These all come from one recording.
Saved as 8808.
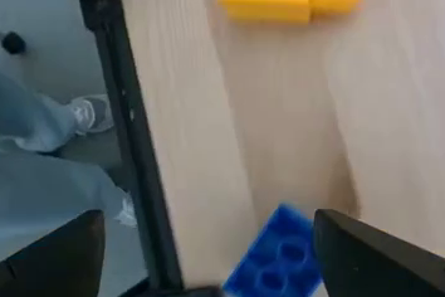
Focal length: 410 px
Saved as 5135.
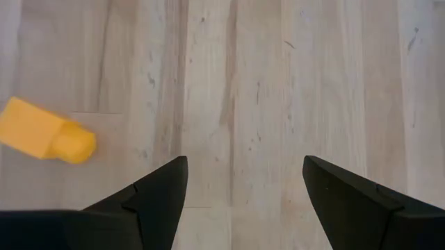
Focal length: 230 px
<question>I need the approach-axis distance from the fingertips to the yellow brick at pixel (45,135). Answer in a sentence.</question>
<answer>The gripper's remaining advance to be level with the yellow brick at pixel (45,135) is 0.047m.</answer>
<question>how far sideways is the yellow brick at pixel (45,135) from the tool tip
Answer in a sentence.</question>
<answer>The lateral move that lines the hand up with the yellow brick at pixel (45,135) is 0.135m left.</answer>
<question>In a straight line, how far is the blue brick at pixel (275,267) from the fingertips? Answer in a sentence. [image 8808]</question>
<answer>The separation between the fingertips and the blue brick at pixel (275,267) measures 0.080m.</answer>
